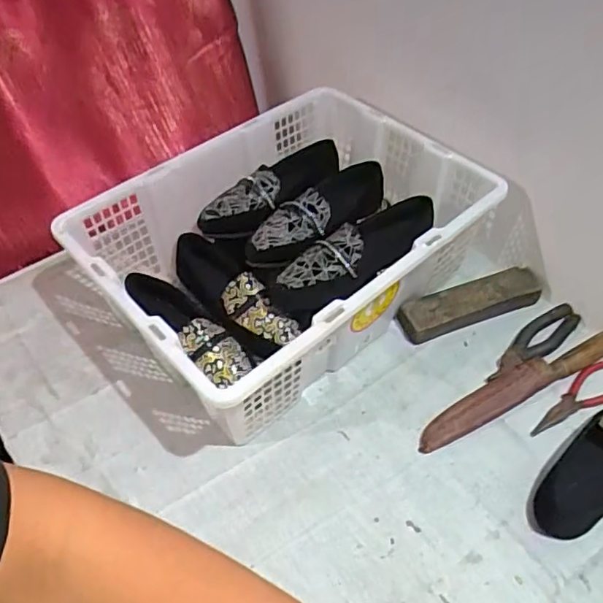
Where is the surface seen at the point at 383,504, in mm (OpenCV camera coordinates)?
(90, 223, 644)

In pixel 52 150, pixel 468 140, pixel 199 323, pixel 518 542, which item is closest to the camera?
pixel 518 542

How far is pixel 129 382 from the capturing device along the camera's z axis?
75.3 cm

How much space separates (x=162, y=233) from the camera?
81.1 centimetres

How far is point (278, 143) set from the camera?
868 millimetres

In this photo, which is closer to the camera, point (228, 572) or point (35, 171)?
point (228, 572)

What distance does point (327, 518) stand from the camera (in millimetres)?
635

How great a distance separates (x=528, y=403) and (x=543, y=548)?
0.171 m

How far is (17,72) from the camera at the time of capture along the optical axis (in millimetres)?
864

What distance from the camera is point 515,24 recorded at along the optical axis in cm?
114.1

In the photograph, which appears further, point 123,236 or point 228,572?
point 123,236

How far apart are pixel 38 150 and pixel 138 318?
0.454 meters

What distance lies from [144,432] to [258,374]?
0.702ft

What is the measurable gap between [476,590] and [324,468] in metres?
0.198

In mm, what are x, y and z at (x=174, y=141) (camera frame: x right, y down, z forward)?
(-215, -271, 990)

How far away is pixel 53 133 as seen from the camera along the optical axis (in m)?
0.917

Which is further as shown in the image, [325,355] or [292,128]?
[292,128]

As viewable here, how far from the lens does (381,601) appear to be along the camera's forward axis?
22.82 inches

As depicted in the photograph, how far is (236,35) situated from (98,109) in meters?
0.252

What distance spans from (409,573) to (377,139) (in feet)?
1.828

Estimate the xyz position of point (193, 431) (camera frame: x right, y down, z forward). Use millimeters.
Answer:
(-131, 158, 709)

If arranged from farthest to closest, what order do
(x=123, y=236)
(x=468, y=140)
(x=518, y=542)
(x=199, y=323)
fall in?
(x=468, y=140) → (x=123, y=236) → (x=199, y=323) → (x=518, y=542)

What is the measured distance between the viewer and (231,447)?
2.268 ft
